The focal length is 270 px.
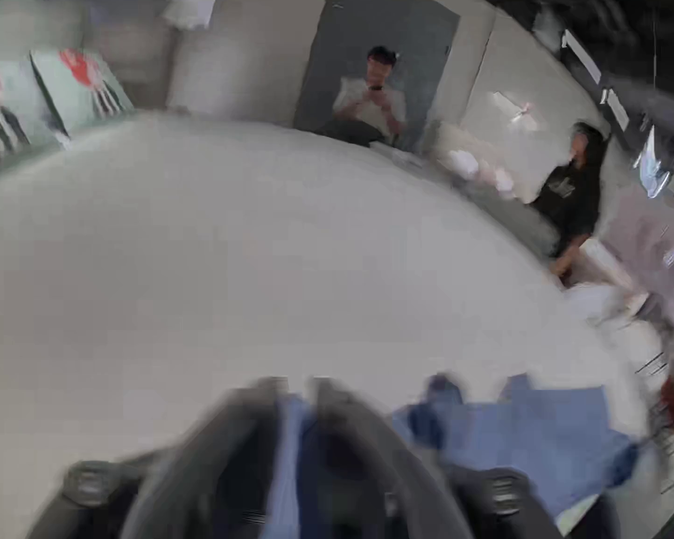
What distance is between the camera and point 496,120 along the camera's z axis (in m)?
2.673

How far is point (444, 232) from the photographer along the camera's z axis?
559 millimetres

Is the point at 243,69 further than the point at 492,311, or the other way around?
the point at 243,69

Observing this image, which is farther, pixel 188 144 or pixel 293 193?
pixel 188 144

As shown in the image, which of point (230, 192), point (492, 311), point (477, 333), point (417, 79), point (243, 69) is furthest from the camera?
point (417, 79)

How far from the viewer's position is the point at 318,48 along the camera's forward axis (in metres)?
2.048

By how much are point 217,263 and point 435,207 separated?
631 millimetres

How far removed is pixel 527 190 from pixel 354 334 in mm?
3669

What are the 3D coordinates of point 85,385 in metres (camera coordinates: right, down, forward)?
(-0.174, 0.084, 0.116)

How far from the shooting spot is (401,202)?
0.637m

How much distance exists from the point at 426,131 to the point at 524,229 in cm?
220.9

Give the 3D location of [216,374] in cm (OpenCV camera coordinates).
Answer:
(-8.5, 7.7, 16.8)

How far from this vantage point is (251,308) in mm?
231

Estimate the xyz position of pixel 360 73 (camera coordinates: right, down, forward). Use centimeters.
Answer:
(30.6, -202.4, 226.9)

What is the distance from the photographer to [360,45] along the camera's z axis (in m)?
2.078

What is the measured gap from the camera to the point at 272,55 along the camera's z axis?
6.549 feet

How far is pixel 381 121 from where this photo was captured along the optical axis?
164.3 centimetres

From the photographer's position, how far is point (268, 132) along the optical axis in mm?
1029

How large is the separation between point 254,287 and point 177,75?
9.757ft

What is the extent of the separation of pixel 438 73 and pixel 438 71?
1.20 inches

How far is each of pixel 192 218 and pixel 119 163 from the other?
0.344 m

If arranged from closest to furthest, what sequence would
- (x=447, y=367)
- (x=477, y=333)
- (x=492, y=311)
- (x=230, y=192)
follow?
1. (x=447, y=367)
2. (x=477, y=333)
3. (x=492, y=311)
4. (x=230, y=192)

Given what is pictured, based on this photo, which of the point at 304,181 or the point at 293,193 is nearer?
the point at 293,193
